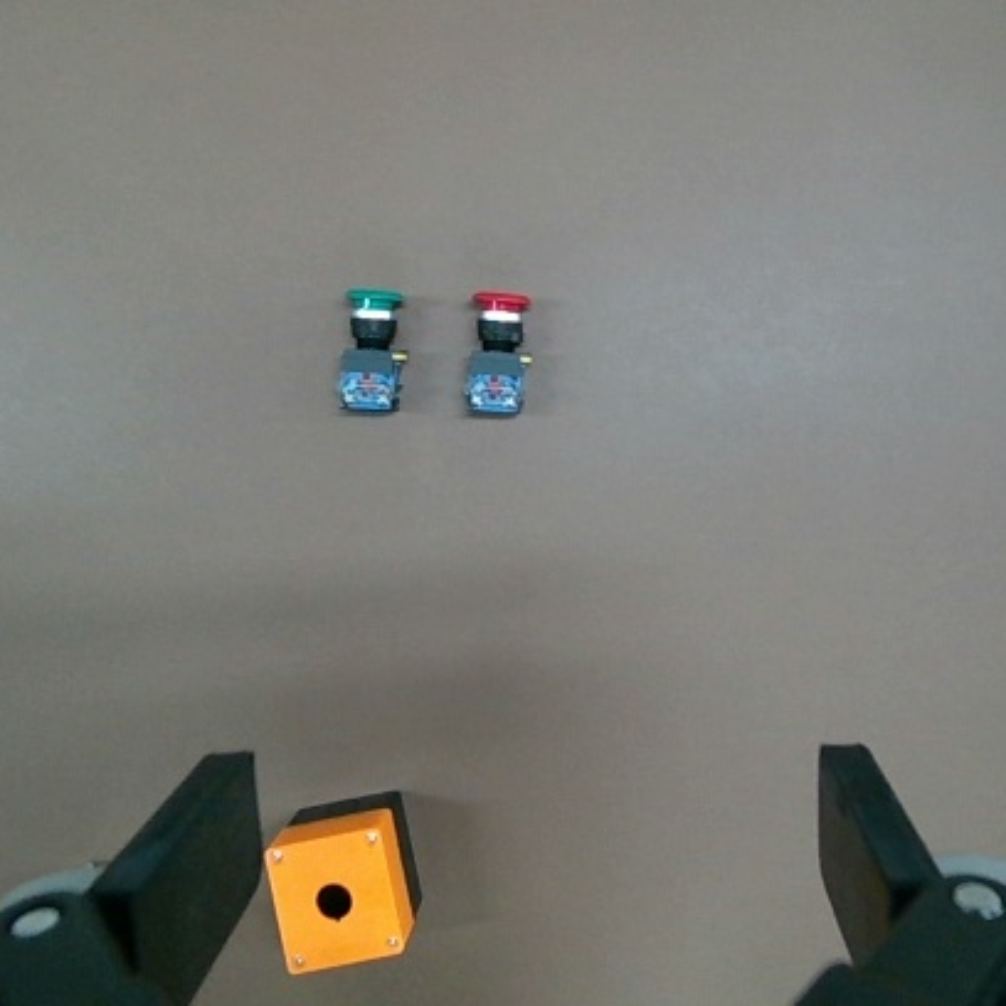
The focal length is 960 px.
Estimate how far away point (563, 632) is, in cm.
63.8
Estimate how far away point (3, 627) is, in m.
0.64
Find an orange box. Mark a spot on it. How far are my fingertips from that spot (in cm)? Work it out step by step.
Where the fingertips would meet: pixel (539, 765), depth: about 16.4 cm
Orange box: pixel (341, 864), depth: about 57.4 cm
Ahead = object depth - fingertip depth = 57.4 - 16.4 = 41.0 cm
Right of the fingertips: about -14.7 cm
Down from the fingertips: about 21.0 cm
Straight-line distance = sqrt(ahead^2 + right^2 + down^2) = sqrt(41.0^2 + (-14.7)^2 + 21.0^2) = 48.4 cm
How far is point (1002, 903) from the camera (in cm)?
10.3
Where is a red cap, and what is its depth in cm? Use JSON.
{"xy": [494, 302], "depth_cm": 61.2}
